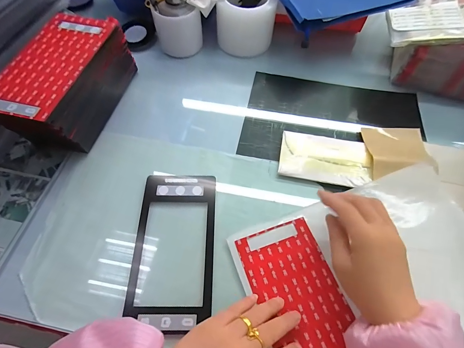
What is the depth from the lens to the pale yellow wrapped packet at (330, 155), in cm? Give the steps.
Edge pixels: (279, 155), (371, 169)
Actual span parallel to the image plane ≈ 14.1 cm
Apparent span = sqrt((371 - 279)^2 + (169 - 155)^2) = 93 px
Focal length ≈ 260 px
Distance from the camera = focal length * actual span / apparent span = 260 * 14.1 / 93 = 39.4 cm
